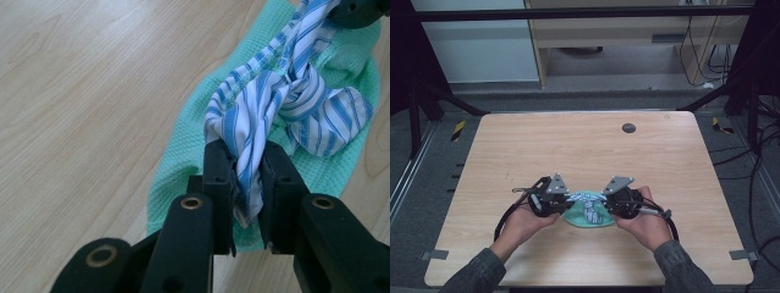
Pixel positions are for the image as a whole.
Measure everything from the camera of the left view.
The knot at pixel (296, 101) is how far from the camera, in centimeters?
9.6 centimeters

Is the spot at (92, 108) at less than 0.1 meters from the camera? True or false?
false

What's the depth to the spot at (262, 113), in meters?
0.089 meters

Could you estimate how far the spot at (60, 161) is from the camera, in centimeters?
18.4 centimeters

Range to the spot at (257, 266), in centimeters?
14.0 centimeters

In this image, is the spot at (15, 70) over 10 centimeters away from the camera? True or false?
true

